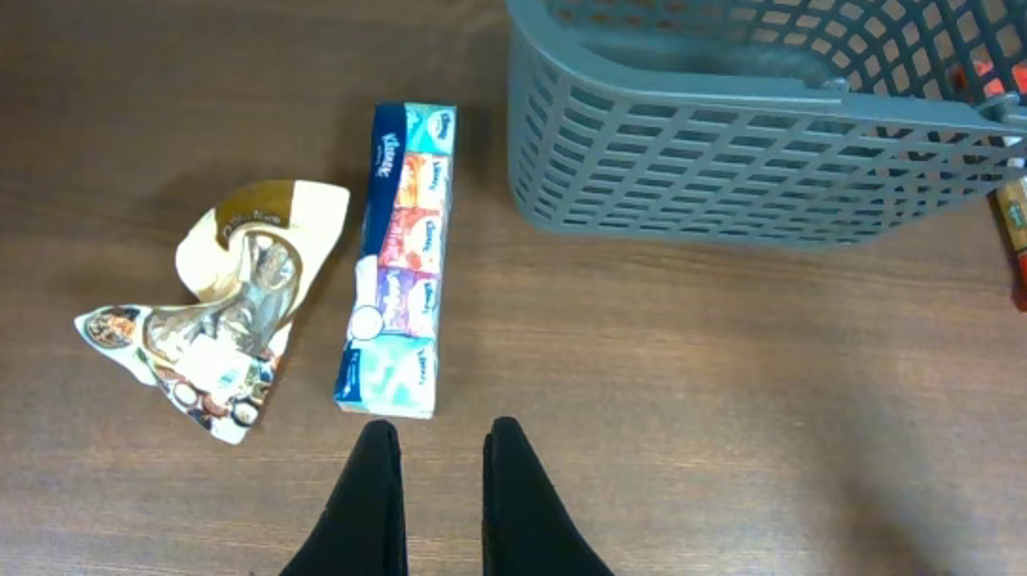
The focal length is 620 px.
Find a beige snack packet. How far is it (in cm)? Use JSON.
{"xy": [201, 349], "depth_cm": 46.0}
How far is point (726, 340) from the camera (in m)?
0.551
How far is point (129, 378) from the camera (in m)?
0.485
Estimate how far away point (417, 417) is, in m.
0.495
